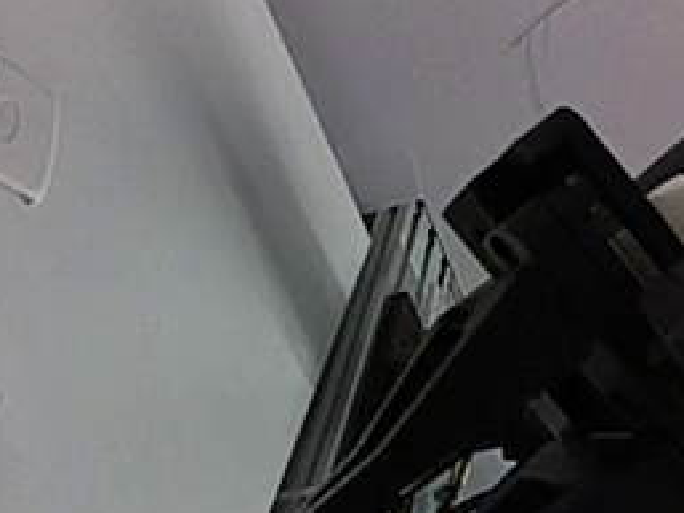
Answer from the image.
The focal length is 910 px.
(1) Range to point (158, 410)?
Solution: Roughly 36.1 cm.
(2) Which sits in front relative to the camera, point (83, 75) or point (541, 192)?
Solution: Point (541, 192) is nearer the lens.
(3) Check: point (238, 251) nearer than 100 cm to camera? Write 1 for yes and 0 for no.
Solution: 1
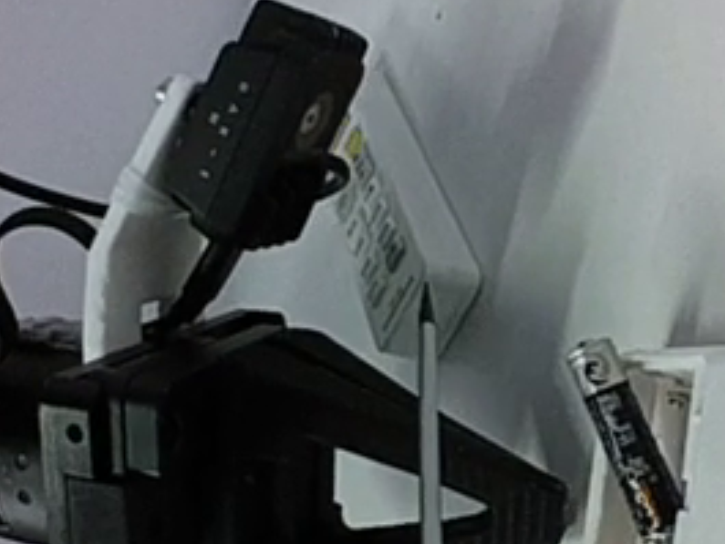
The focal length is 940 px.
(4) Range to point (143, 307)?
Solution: Roughly 21.7 cm.
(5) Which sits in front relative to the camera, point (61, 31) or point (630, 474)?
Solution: Point (630, 474) is nearer the lens.
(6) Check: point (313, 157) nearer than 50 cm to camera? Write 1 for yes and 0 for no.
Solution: 1
